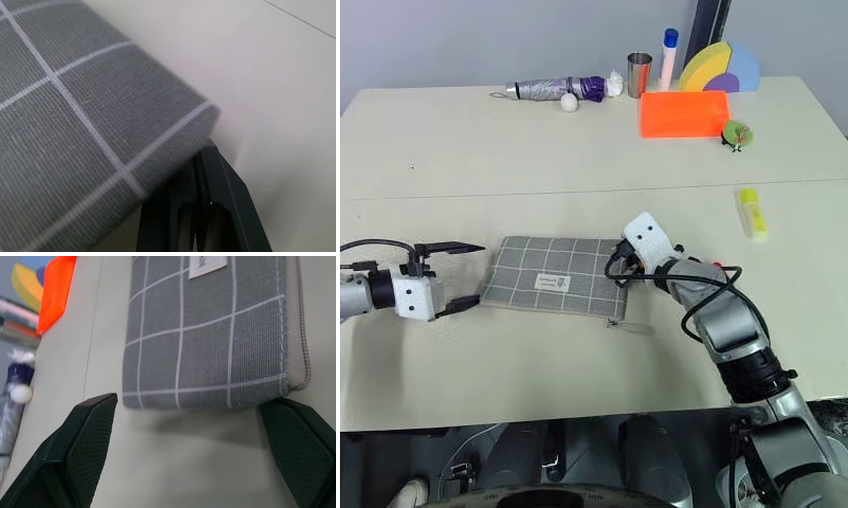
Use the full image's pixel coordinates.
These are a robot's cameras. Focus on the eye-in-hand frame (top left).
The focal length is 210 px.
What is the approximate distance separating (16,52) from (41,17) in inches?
0.75

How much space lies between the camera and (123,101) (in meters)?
0.066

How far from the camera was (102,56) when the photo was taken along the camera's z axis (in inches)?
2.92

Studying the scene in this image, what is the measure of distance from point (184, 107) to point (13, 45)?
0.220ft

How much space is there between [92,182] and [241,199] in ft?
0.140

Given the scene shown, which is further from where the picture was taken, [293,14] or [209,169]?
[293,14]

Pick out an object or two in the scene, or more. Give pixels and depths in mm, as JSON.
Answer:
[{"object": "fabric", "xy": [105, 120], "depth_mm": 63}]

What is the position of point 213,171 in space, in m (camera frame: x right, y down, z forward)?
(0.014, 0.013, 0.061)

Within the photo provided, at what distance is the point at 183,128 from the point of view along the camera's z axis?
6.4 cm

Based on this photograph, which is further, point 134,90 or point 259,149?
point 259,149

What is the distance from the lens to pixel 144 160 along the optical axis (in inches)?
2.33

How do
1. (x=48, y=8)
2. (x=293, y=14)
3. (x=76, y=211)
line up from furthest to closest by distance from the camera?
(x=293, y=14)
(x=48, y=8)
(x=76, y=211)

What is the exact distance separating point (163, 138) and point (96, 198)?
0.025 meters

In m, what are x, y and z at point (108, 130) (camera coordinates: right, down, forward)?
(-0.017, 0.001, 0.062)

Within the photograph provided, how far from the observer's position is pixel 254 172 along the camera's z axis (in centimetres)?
9.9

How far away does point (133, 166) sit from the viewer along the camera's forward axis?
0.192 feet

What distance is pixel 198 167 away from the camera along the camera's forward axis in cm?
6.2

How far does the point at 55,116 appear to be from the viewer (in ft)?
0.211
